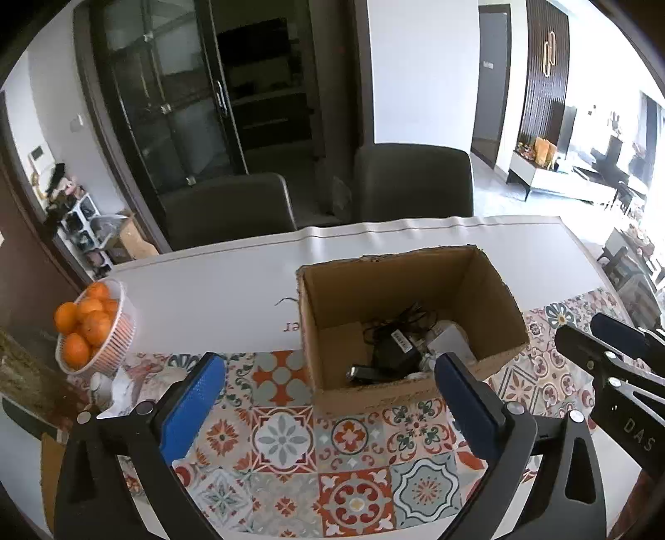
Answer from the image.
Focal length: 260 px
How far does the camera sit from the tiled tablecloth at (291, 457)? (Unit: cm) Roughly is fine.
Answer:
around 29 cm
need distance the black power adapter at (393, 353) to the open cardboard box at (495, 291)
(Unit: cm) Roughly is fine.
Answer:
around 15 cm
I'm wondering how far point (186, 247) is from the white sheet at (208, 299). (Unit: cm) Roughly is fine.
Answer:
around 26 cm
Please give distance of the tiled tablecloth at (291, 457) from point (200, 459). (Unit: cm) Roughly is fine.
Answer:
around 14 cm
